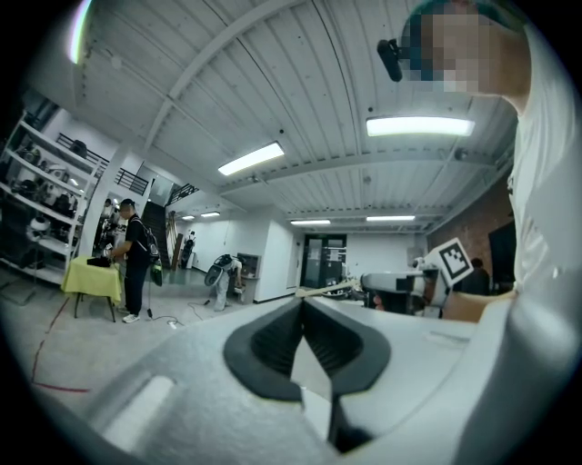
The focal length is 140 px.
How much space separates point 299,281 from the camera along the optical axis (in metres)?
5.35

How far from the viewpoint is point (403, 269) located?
4.20 meters

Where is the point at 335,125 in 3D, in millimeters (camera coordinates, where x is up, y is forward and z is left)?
(1457, 1574, -515)

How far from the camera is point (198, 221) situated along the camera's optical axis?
564.2cm

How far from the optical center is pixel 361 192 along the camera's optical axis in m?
3.08

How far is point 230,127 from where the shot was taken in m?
1.69

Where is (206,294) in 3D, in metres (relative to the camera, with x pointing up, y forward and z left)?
(-1.647, 2.989, 2.349)

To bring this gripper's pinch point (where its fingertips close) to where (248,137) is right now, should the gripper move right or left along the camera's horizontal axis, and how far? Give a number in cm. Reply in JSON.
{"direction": "left", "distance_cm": 79.4}

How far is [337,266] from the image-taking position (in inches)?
194.95

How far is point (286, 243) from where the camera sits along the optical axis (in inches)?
189.69

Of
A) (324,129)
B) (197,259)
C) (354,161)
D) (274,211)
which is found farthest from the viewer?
(197,259)

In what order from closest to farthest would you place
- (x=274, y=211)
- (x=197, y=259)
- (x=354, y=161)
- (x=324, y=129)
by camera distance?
1. (x=324, y=129)
2. (x=354, y=161)
3. (x=274, y=211)
4. (x=197, y=259)

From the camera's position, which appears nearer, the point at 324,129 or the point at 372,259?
the point at 324,129

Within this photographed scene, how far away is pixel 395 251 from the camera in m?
4.45

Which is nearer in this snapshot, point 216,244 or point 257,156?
point 257,156

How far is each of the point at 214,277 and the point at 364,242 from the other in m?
4.93

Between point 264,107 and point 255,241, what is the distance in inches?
135.33

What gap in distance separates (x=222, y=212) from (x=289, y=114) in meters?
4.71

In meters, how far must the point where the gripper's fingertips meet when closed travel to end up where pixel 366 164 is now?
2.37

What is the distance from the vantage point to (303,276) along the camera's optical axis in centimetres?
530.3

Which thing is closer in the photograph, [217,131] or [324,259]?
[217,131]

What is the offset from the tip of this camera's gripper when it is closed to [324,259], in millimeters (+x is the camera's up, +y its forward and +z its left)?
(-1036, 5108, -1030)

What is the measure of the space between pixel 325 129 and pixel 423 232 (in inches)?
209.97

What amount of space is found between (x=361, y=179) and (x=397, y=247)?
346.4cm

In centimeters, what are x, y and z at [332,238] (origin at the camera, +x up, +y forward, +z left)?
(-27.6, 530.8, -137.6)

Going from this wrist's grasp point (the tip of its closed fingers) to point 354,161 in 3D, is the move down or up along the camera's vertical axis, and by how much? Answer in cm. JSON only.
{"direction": "up", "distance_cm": 119.8}

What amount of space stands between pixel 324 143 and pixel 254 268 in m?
3.48
